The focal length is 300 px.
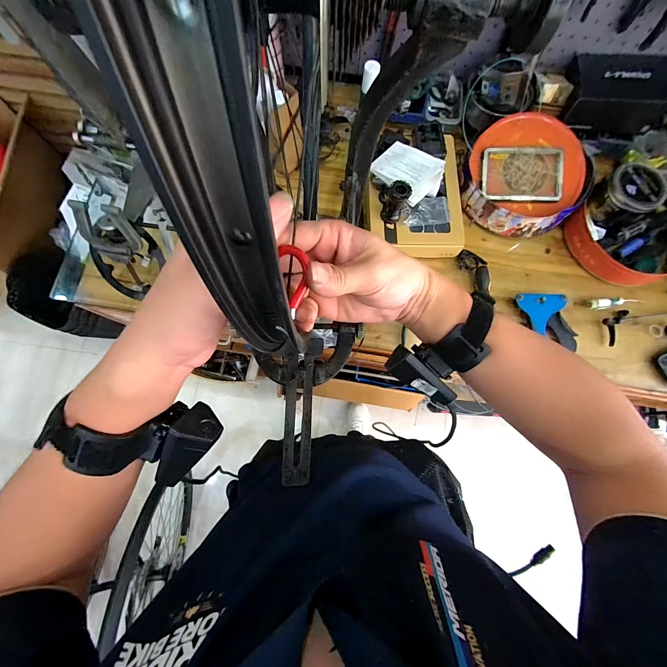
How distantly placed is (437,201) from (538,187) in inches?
10.07

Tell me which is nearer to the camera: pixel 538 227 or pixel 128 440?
pixel 128 440

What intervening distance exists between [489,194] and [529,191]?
0.321 feet

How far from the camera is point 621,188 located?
2.266 feet

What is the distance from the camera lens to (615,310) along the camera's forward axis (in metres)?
0.708

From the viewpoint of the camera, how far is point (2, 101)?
1.184 meters

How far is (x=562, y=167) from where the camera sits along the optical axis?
70.0cm

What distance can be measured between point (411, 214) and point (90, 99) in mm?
695

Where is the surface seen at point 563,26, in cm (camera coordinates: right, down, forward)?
(52.1, -69.4, 66.9)

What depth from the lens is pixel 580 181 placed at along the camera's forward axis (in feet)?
2.318

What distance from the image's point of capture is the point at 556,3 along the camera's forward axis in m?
0.216

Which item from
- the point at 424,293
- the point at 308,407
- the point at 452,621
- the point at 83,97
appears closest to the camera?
the point at 452,621

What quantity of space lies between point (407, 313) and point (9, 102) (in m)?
1.927

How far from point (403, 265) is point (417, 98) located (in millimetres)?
851

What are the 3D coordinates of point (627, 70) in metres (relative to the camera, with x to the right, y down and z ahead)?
(0.681, -0.608, 0.685)

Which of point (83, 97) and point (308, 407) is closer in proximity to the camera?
point (308, 407)

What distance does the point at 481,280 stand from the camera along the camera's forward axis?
2.335 feet

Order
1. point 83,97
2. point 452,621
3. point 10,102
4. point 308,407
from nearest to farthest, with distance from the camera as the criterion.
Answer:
point 452,621 < point 308,407 < point 83,97 < point 10,102

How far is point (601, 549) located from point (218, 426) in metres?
0.289

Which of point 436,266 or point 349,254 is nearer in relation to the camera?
point 349,254

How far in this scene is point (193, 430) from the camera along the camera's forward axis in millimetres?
206

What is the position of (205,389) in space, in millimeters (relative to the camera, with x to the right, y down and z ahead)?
(-648, 285, 1496)

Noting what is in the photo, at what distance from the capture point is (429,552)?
8.78 inches
